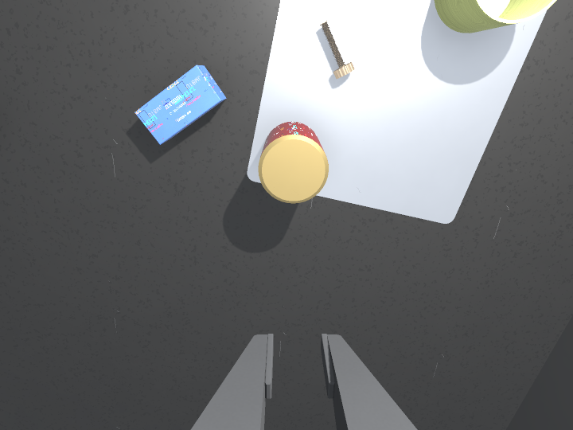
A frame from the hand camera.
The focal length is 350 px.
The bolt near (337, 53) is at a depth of 410 mm.
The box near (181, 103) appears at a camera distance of 407 mm.
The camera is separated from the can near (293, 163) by 362 mm.
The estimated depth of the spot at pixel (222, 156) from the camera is 471 mm.
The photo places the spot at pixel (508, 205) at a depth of 496 mm.
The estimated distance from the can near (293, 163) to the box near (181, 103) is 156 mm.
